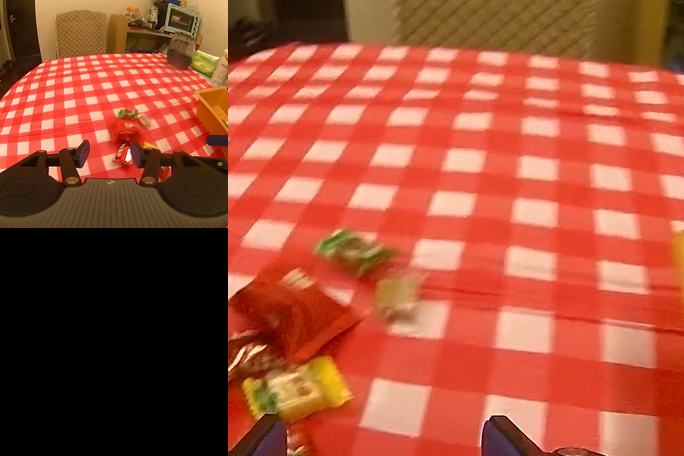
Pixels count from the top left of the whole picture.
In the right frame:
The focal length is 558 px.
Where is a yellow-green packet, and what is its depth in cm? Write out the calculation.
Pixel: (298, 389)
Opposite edges: (248, 408), (343, 376)
Size in pixels = sqrt((343 - 248)^2 + (408 - 376)^2) = 100 px
Physical size: about 4.7 cm
Depth = focal length * physical size / size in pixels = 558 * 4.7 / 100 = 26.2 cm
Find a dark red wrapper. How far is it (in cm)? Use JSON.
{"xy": [229, 360], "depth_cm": 26.6}
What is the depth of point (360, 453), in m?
0.24
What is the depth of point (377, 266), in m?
0.32
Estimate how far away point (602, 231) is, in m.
0.33
